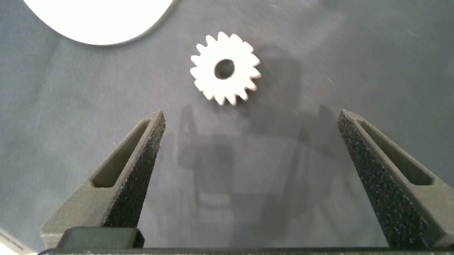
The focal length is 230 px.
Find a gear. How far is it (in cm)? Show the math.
Location: (224, 71)
Opposite edges: (202, 91), (249, 45)
Apparent size = √((249 - 202)² + (91 - 45)²) = 66 px
Physical size ≈ 4.1 cm
Distance = focal length · physical size / apparent size = 230 · 4.1 / 66 = 14.3 cm
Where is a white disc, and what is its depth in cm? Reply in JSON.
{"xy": [100, 22], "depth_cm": 16.6}
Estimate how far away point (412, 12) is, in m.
0.143
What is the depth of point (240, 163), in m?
0.182
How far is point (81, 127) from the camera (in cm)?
19.6
